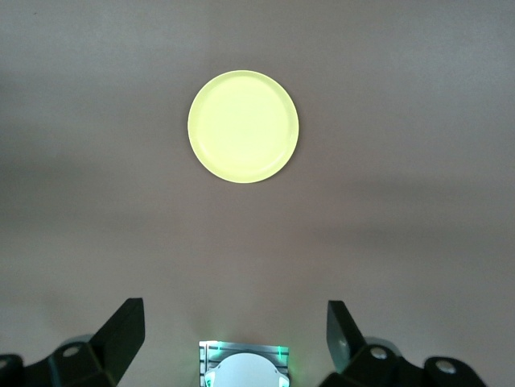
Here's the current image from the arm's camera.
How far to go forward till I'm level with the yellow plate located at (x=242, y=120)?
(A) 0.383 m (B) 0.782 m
A
